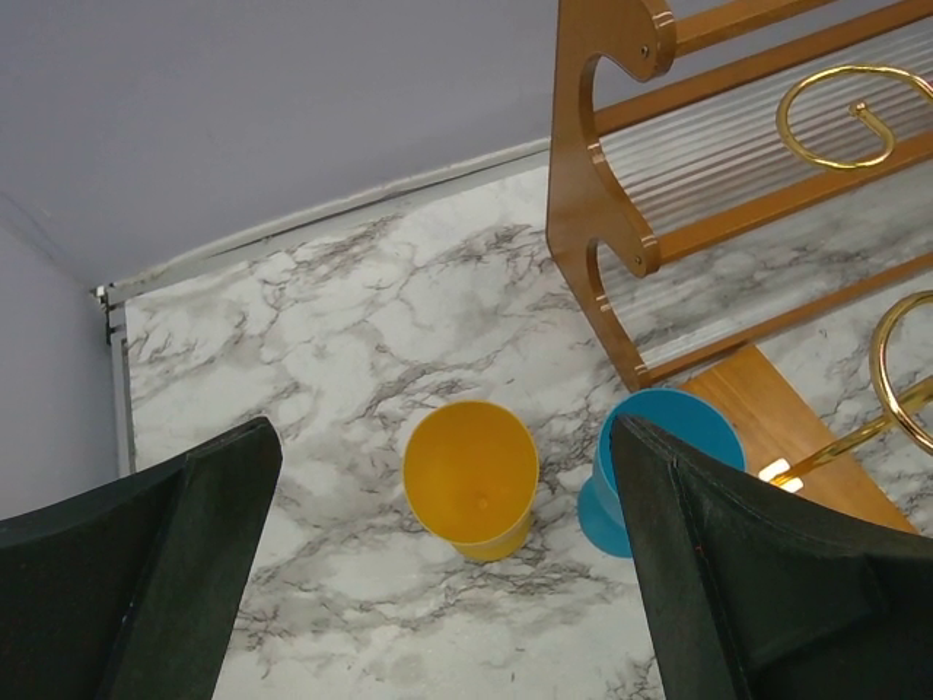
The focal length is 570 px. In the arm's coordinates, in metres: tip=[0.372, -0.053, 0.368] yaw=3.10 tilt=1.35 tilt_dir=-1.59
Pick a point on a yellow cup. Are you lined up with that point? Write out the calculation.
Yellow cup: pixel (470, 479)
Spot straight below the gripper: (485, 548)
Error right in the image ~ -0.012 m
Error up in the image ~ 0.055 m
Image right, in the arm's axes = (cos(yaw), sin(yaw)) = (cos(3.10), sin(3.10)) = (-0.999, 0.042)
Image up, in the arm's axes = (-sin(yaw), cos(yaw)) = (-0.042, -0.999)
Move = error right * image right + error up * image up = -0.012 * (-0.999, 0.042) + 0.055 * (-0.042, -0.999) = (0.010, -0.055) m
New position = tip + move = (0.372, -0.053) + (0.010, -0.055) = (0.382, -0.108) m
Length of the move = sqrt(0.010**2 + (-0.055)**2) = 0.056 m
Lined up (within 0.02 m)? 0.056 >= 0.02, so no
